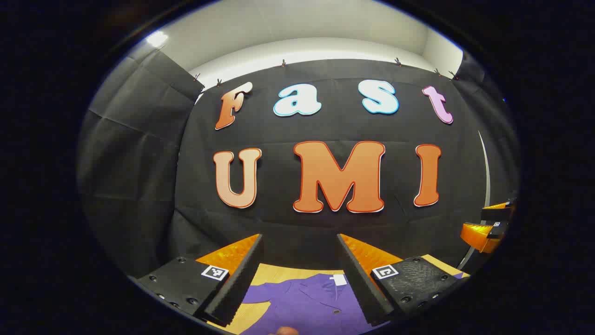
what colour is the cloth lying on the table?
the cloth is purple.

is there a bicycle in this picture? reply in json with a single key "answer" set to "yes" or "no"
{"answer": "no"}

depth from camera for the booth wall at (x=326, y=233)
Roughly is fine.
about 604 millimetres

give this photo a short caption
gripper facing big letters on a dark backdrop

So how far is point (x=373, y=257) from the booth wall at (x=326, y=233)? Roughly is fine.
about 570 millimetres

